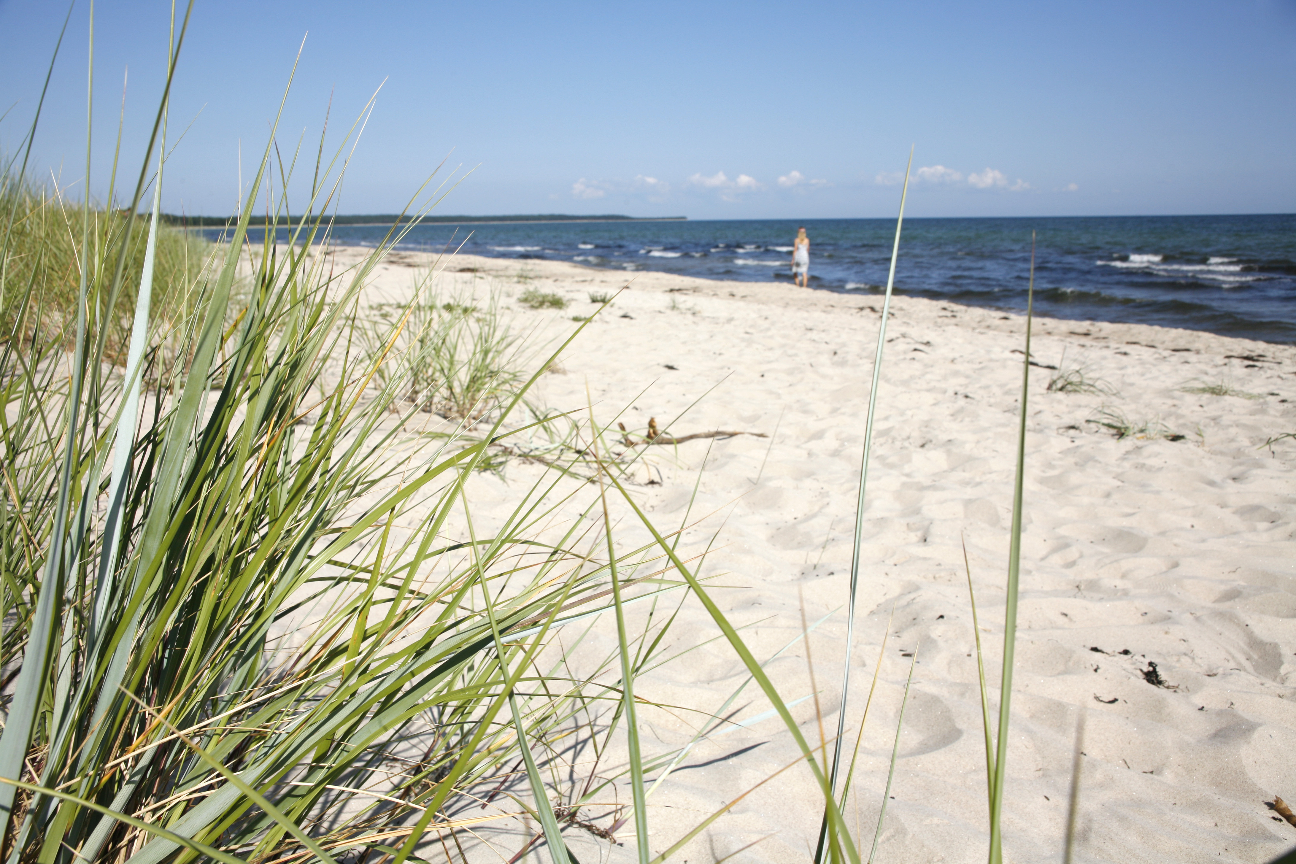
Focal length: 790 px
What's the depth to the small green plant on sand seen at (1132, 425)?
4.80 meters.
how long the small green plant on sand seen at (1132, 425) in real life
0.58 meters.
